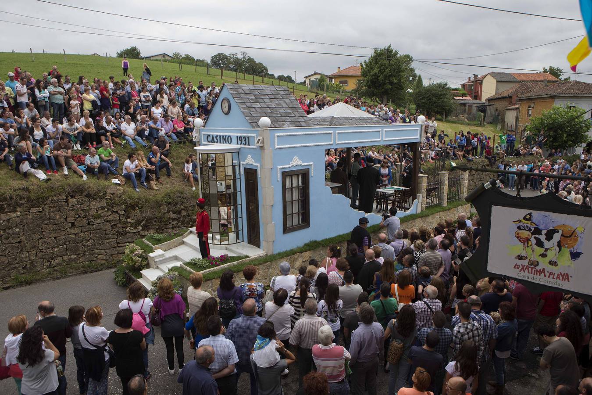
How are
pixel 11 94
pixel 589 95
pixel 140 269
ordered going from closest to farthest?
pixel 140 269 → pixel 11 94 → pixel 589 95

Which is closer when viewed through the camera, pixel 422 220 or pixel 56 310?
pixel 56 310

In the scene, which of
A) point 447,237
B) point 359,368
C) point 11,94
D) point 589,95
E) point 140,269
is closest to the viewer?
point 359,368

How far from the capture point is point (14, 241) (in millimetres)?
10273

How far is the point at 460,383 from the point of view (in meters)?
4.11

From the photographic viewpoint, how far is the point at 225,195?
35.4 feet

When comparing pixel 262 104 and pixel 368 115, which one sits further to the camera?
pixel 368 115

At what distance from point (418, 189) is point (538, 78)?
57975 mm

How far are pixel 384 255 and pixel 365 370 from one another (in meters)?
3.16

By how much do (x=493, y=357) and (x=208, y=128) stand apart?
9.28 meters

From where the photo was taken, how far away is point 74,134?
518 inches

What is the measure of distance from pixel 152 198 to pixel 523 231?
10482 millimetres

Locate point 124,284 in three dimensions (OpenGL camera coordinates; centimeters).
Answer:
(-460, -234, -1043)

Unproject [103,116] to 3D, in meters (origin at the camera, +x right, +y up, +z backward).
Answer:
(-7.09, 2.98, -14.33)

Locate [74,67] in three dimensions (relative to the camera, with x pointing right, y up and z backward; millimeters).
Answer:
(-18895, 11105, -33188)

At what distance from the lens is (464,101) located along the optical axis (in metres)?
54.5

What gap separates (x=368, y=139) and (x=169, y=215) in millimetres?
6976

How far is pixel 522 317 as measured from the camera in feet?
20.7

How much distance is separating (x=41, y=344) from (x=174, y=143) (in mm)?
11916

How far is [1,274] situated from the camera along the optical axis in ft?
33.3

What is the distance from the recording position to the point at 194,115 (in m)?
17.9

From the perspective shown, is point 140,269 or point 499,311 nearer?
point 499,311

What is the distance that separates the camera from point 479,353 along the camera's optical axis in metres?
5.14
